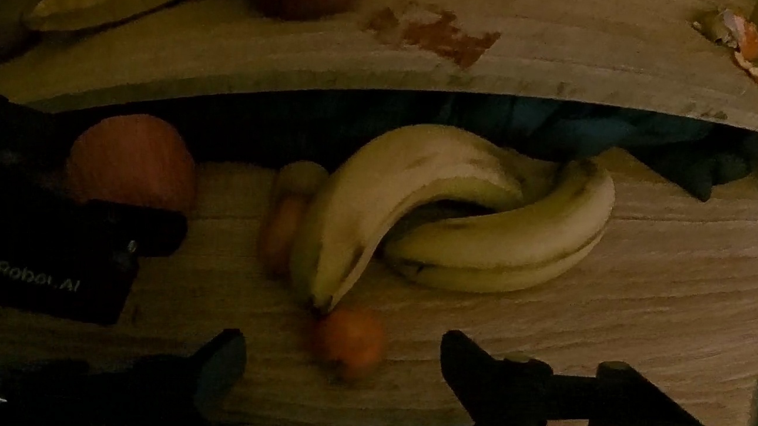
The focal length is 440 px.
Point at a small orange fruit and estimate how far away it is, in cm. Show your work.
Position in the image: (351, 342)
Edges: (326, 315), (377, 366)
Size in pixels = √((377 - 326)² + (366 - 315)²) = 72 px
Real size ≈ 2.7 cm
Depth = focal length × real size / size in pixels = 440 × 2.7 / 72 = 16.5 cm
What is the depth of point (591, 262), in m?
0.198
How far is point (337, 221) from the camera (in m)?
0.158
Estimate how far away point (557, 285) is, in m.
0.192
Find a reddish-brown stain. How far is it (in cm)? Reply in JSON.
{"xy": [431, 30], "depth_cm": 19.6}
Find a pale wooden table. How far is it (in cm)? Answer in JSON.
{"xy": [660, 309], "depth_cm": 18.0}
